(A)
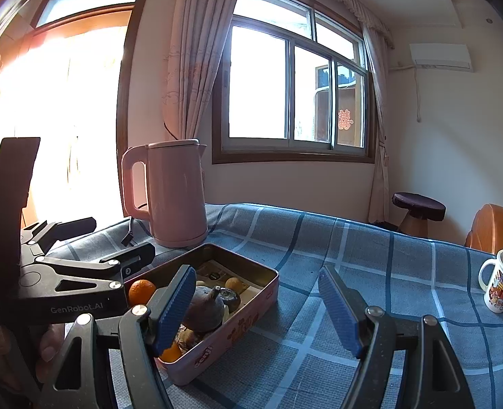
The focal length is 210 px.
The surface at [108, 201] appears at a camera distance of 0.999 m.
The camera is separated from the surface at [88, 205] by 0.951 m.
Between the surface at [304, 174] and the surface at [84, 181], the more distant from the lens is the surface at [304, 174].
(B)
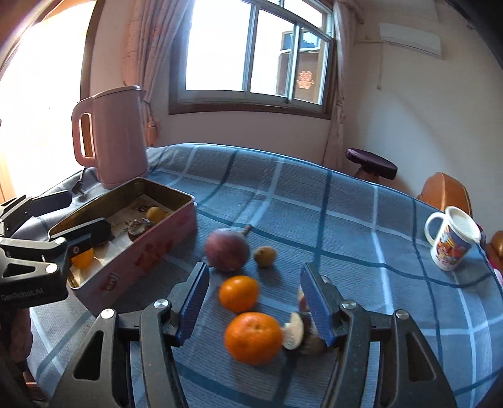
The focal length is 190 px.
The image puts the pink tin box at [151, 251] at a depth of 0.195 m.
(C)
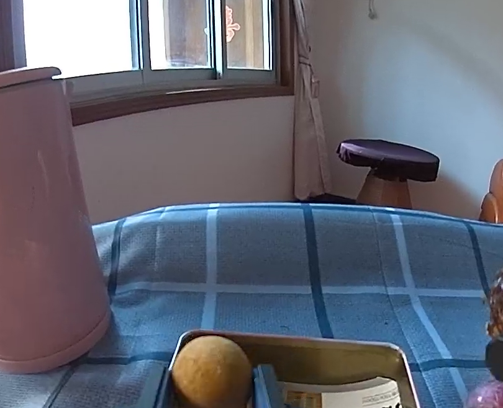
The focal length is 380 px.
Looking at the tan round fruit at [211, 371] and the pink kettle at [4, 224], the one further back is the pink kettle.
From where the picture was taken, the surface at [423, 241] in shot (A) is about 0.321 m away.
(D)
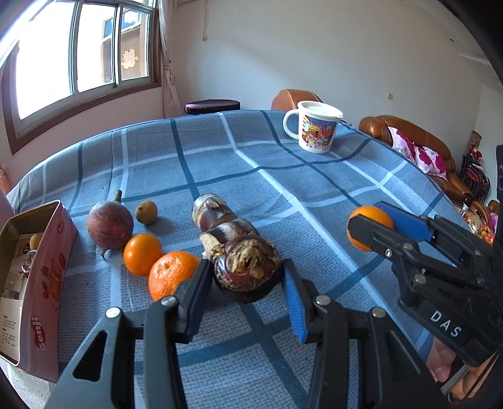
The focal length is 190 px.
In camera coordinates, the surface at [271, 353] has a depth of 0.107 m.
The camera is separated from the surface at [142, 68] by 1.403 m.
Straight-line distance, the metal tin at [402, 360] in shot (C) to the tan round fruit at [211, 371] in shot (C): 0.166 m.
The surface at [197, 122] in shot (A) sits 0.979 m from the camera.
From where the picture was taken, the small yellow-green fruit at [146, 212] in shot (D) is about 0.188 m away.
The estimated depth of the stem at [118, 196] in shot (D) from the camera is 0.168 m.
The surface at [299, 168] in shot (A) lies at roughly 1.519 m from the camera.
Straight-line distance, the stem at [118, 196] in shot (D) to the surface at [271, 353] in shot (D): 0.200 m.
